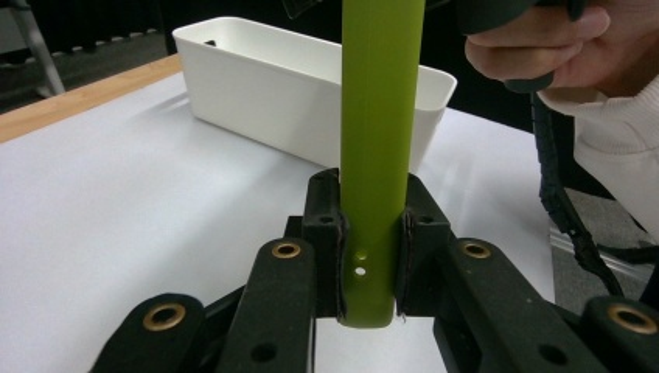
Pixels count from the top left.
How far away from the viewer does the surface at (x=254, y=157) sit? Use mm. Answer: 347
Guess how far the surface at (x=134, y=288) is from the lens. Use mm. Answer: 223
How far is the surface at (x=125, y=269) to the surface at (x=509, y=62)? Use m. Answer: 0.270
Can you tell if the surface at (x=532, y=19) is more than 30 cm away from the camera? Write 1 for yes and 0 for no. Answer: 0
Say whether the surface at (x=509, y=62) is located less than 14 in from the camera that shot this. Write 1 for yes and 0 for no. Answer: 1
